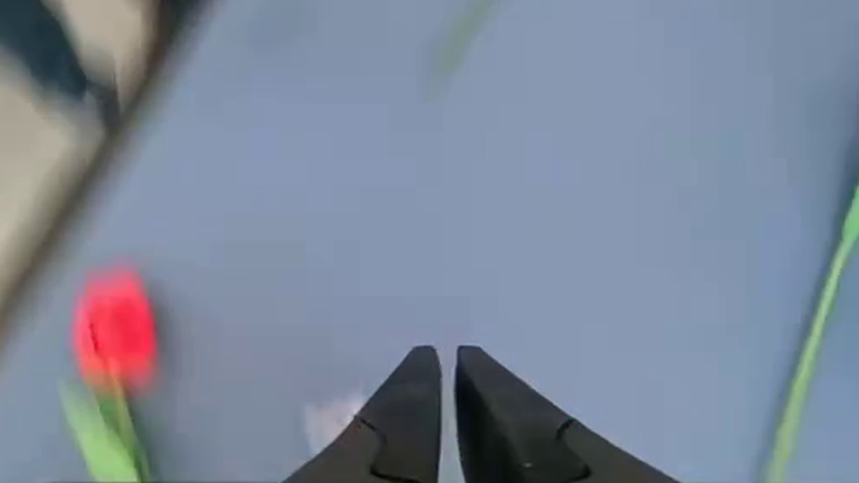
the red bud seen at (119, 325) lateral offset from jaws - 15 cm to the left
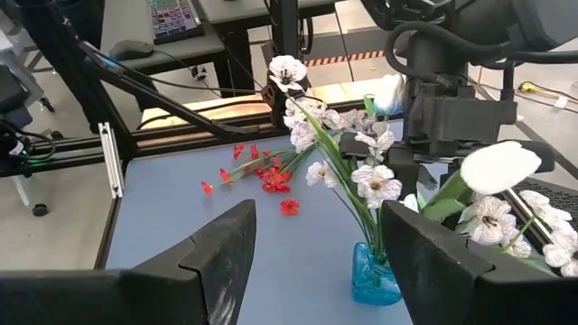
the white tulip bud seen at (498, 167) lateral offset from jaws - 13 cm to the right
